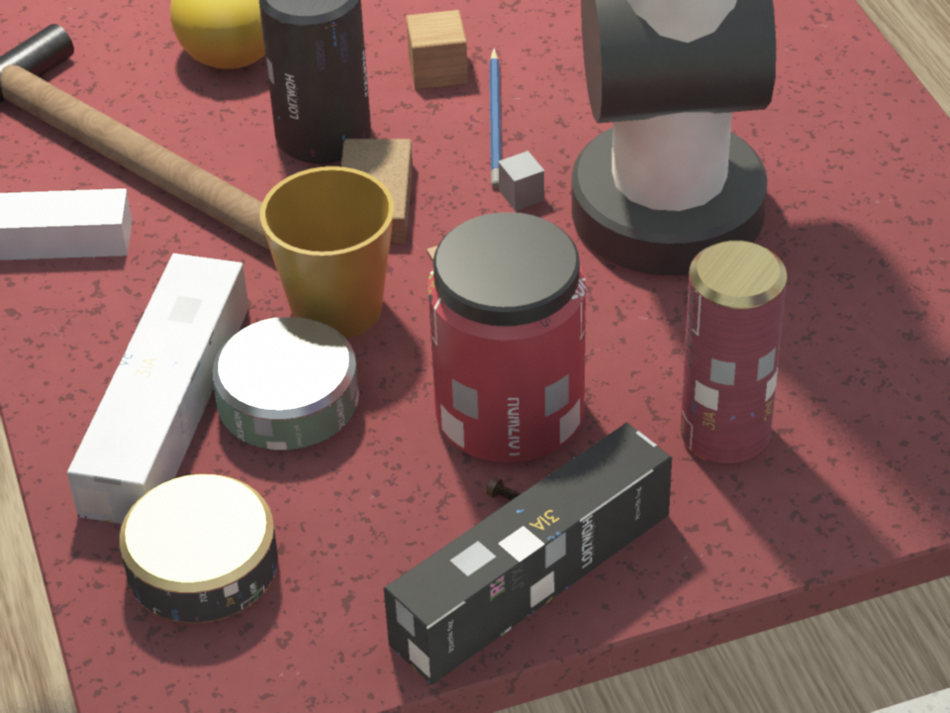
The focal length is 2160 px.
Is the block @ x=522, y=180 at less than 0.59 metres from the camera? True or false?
false

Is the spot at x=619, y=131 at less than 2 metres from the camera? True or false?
true

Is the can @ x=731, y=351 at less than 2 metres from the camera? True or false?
true

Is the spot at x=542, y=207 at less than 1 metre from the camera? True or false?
false

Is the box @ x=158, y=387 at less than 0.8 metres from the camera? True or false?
false

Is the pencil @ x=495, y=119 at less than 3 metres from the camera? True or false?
true

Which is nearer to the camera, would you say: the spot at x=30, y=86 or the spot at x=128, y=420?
the spot at x=128, y=420

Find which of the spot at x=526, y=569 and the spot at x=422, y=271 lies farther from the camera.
The spot at x=422, y=271 is further away.

